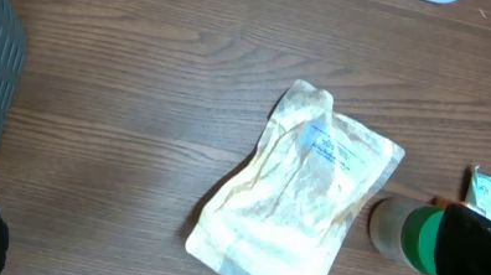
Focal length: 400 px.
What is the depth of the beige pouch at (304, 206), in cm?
41.0
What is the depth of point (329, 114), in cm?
44.1
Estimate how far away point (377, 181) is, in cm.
43.5
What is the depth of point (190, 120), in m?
0.441
